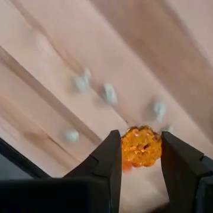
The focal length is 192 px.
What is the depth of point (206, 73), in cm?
16.2
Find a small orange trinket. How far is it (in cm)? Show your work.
Position in the image: (140, 147)
Opposite edges: (141, 126), (141, 166)
Apparent size = 166 - 126 = 40 px
Real size ~ 2.2 cm
Distance = focal length * real size / apparent size = 192 * 2.2 / 40 = 10.6 cm
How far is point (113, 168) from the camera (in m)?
0.066
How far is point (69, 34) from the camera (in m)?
0.161
